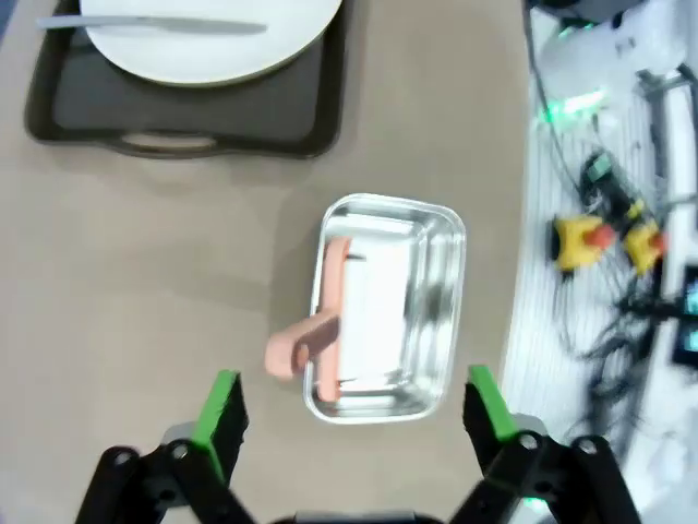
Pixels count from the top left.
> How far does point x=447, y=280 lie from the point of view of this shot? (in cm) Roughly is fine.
35 centimetres.
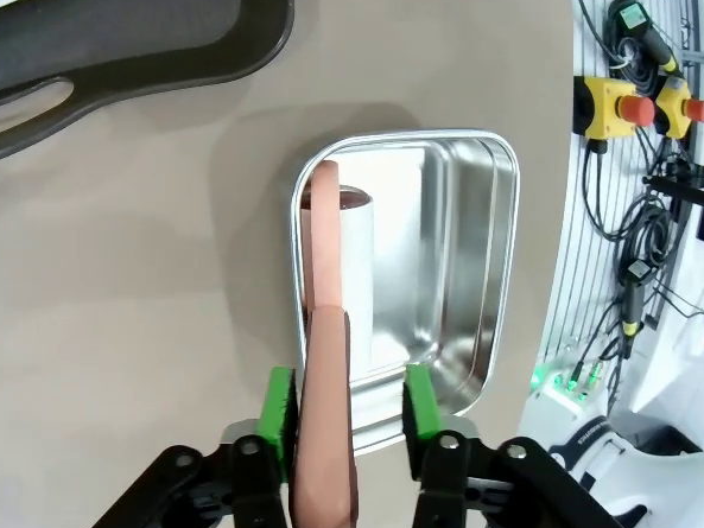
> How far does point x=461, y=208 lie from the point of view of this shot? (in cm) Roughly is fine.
26 centimetres.
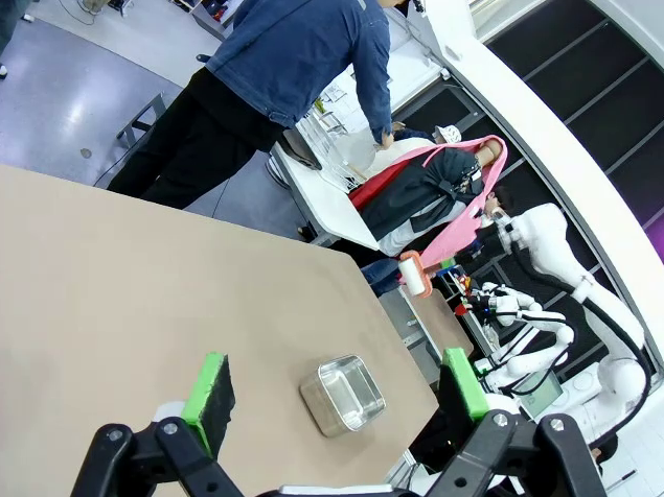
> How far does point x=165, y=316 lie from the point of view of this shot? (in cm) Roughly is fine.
47 centimetres.
